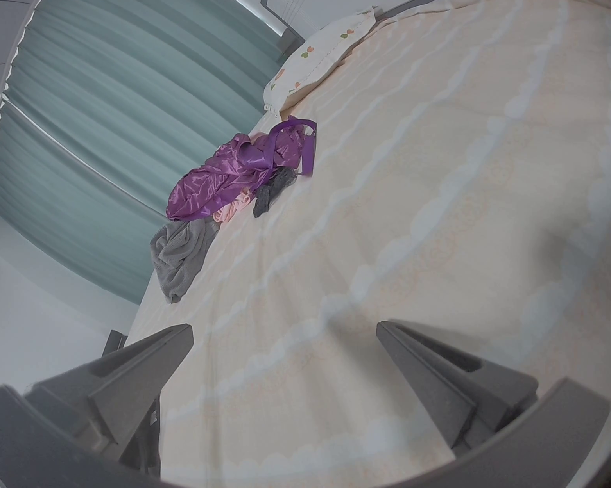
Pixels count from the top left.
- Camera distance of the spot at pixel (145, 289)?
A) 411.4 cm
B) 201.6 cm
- B)
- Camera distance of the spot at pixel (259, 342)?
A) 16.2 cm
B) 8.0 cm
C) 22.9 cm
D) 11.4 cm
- A)
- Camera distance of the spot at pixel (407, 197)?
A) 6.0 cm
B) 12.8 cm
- B)
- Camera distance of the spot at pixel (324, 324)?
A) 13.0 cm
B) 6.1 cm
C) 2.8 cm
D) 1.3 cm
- A)
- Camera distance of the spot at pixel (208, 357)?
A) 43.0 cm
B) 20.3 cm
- B)
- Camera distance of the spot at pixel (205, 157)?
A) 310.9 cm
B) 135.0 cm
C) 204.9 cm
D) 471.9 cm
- B)
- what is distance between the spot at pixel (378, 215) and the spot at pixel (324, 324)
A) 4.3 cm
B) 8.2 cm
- B)
